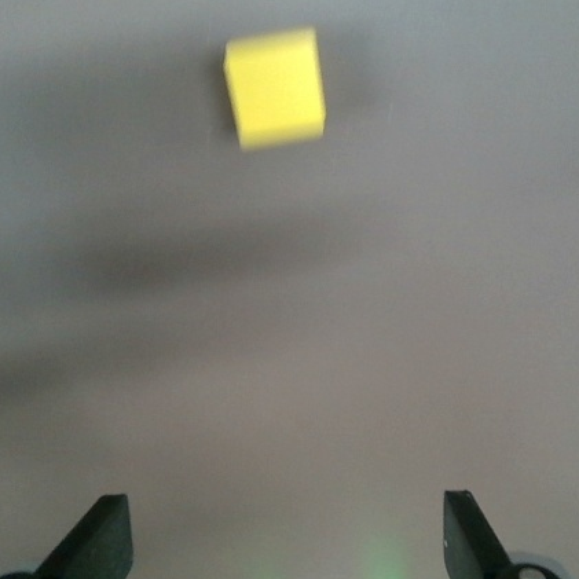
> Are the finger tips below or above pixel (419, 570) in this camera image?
In the camera image, the finger tips are above pixel (419, 570).
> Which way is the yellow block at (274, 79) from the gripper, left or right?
It's left for the yellow block at (274, 79).
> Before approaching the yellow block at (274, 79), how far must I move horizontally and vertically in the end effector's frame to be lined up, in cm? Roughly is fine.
Shift 2 centimetres left and 18 centimetres up.
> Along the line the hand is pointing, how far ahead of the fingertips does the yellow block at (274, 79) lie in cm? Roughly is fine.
18 centimetres from the fingertips.
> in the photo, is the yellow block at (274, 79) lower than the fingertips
No.
